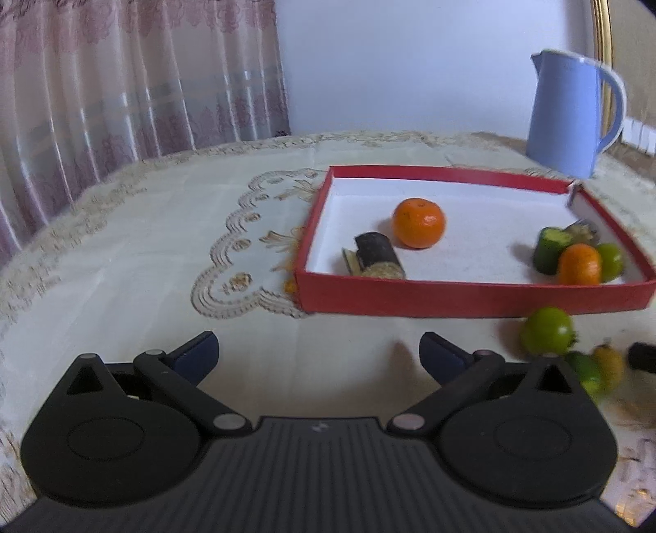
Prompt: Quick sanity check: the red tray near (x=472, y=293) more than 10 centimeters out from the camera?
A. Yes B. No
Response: A.

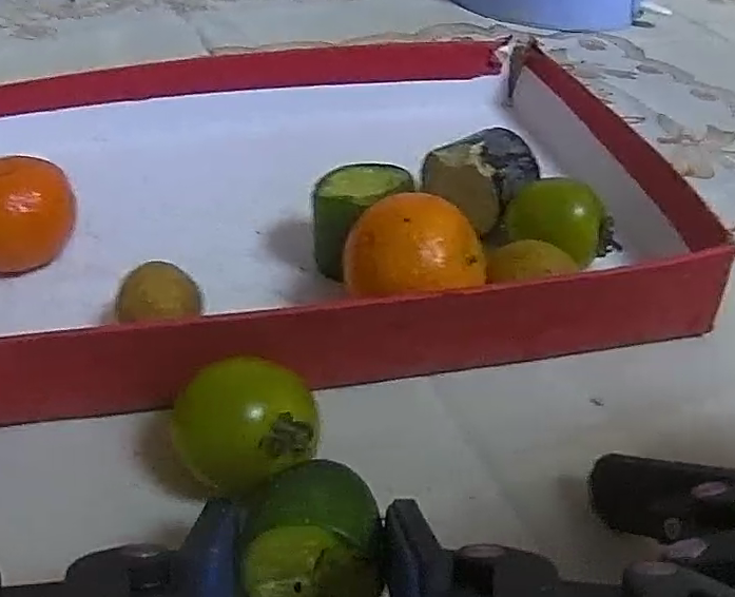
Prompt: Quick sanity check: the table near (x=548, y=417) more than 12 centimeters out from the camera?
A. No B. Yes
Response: B.

